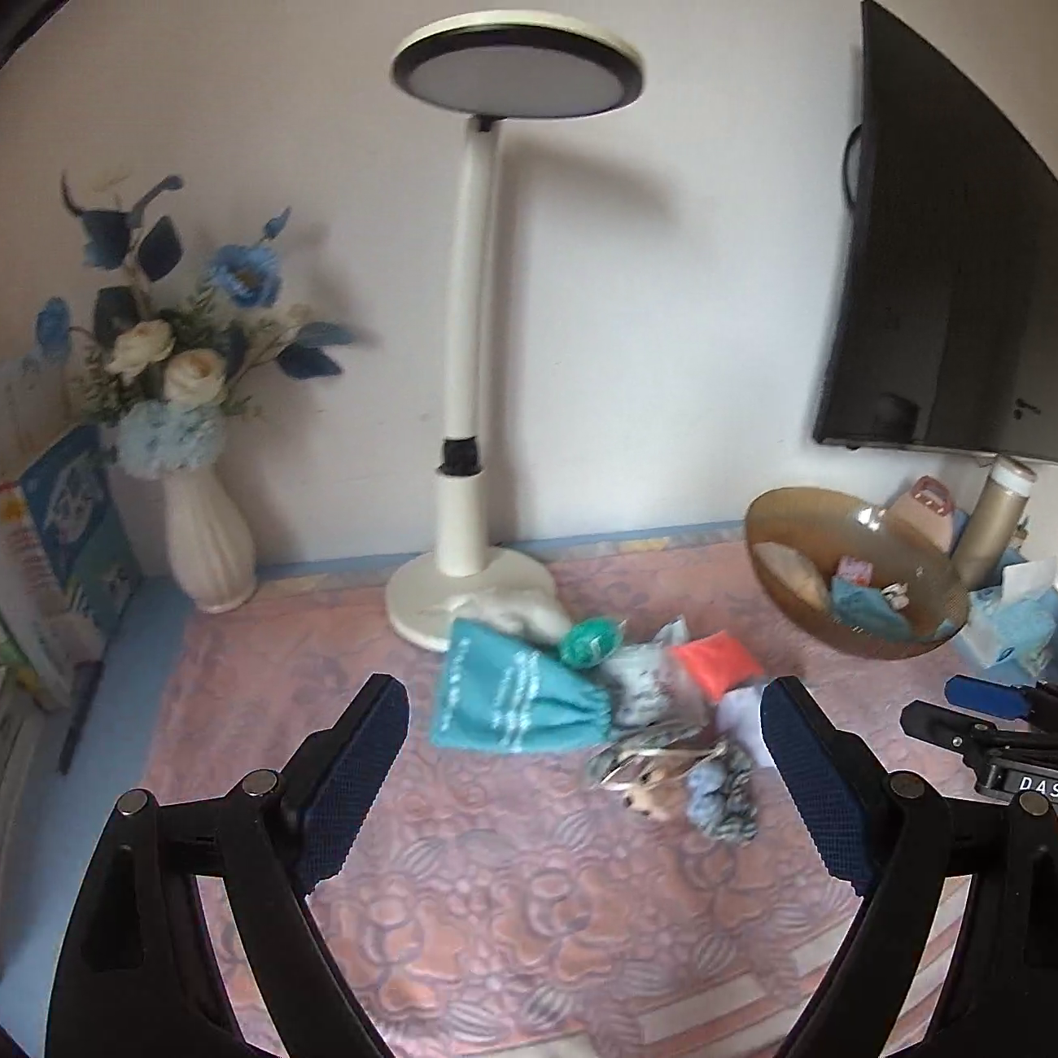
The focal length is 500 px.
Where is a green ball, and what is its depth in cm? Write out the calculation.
Position in the image: (590, 641)
Endpoints: (564, 663), (615, 621)
Size in the image = √((615 - 564)² + (663 - 621)²) = 66 px
Real size ≈ 4.2 cm
Distance = focal length × real size / size in the image = 500 × 4.2 / 66 = 31.8 cm
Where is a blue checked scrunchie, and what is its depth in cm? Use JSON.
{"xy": [720, 802], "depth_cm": 26.5}
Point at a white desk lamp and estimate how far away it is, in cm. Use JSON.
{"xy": [468, 391], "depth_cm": 39.7}
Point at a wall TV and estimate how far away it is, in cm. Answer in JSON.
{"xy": [960, 269], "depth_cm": 39.8}
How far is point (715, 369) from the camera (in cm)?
51.5
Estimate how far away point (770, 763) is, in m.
0.323
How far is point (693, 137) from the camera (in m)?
0.359
